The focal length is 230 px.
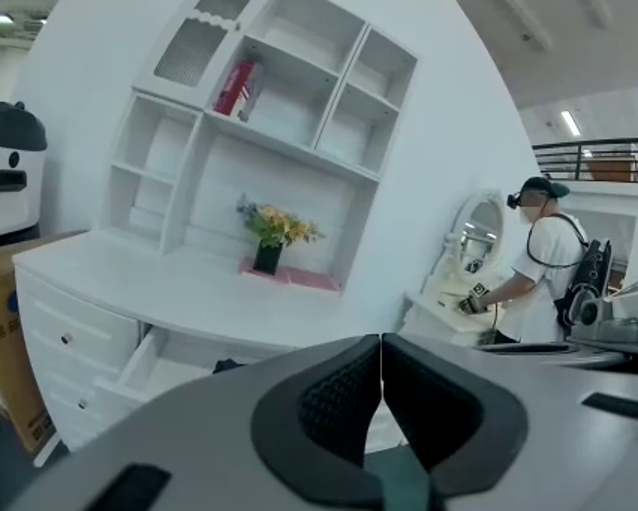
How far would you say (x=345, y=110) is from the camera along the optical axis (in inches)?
37.38

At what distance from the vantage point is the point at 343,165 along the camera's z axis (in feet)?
2.68

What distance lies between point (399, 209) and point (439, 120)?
24.63 inches

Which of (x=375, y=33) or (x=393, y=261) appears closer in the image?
(x=375, y=33)

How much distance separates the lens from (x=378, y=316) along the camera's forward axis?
131.8 centimetres

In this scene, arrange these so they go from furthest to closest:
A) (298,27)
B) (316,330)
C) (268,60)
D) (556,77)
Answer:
(556,77) → (298,27) → (268,60) → (316,330)

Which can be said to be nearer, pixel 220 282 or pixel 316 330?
pixel 316 330

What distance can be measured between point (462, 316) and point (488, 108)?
1520 millimetres

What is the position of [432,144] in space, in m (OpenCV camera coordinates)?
(0.644, -0.652, 1.109)

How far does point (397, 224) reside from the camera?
118.5 cm

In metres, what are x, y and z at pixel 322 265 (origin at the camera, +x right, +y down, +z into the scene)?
(0.018, 0.053, 1.139)

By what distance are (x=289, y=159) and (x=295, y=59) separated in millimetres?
421

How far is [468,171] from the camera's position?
1.23 meters

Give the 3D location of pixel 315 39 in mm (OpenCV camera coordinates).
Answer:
(-79, -1039, 835)

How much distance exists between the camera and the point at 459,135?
1139 millimetres

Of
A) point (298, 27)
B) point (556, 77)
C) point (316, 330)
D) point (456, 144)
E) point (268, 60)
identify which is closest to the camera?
point (316, 330)

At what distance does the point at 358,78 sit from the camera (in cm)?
93.6

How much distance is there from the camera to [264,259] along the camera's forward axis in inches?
35.43

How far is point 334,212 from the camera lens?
3.566 ft

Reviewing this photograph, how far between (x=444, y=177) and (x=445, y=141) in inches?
9.07

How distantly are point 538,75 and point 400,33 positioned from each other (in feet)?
16.13

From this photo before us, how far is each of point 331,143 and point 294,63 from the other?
39.3 centimetres

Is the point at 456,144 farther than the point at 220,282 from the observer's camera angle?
Yes
